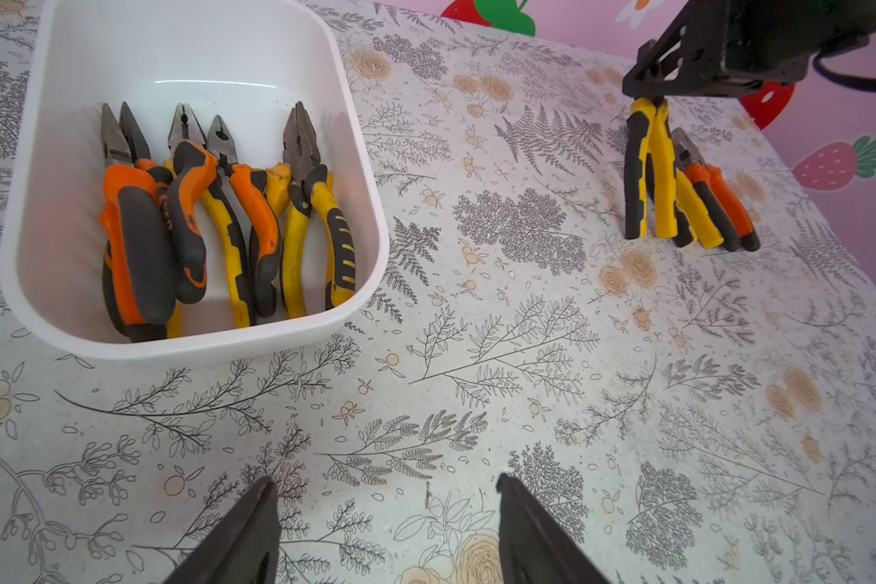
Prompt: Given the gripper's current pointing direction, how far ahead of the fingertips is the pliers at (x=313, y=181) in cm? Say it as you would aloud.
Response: sixteen centimetres

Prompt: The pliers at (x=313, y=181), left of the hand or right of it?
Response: left

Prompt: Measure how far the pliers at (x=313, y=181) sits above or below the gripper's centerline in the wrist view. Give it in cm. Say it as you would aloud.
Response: six centimetres up

